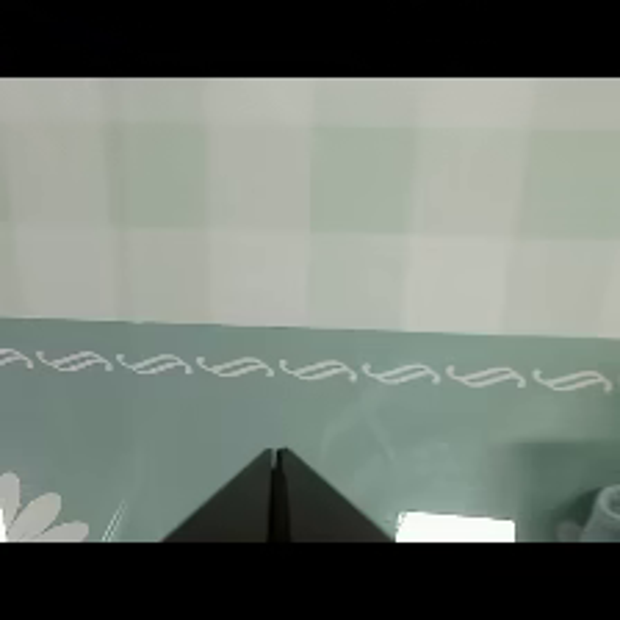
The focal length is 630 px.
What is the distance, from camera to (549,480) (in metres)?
0.300

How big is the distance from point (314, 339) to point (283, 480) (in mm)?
120

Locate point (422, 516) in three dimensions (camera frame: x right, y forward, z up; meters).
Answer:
(0.075, 0.311, -0.084)

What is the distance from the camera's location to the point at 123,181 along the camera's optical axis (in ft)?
0.852

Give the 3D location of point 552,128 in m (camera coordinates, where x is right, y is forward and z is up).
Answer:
(0.109, 0.245, 0.083)

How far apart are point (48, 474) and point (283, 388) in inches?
4.92

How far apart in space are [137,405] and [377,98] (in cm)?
16.9

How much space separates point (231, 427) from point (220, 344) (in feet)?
0.137

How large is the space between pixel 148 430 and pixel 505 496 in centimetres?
17.4

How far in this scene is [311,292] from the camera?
273mm

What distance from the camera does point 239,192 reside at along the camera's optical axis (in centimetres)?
25.9

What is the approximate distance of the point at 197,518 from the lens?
141mm

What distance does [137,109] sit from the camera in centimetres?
24.9

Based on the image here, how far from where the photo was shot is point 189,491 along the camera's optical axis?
0.312 metres

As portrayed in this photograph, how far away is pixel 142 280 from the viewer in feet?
0.902

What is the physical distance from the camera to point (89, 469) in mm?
310

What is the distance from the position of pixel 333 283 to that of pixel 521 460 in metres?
0.124

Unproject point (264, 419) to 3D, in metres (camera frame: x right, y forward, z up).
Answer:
(-0.002, 0.296, -0.035)
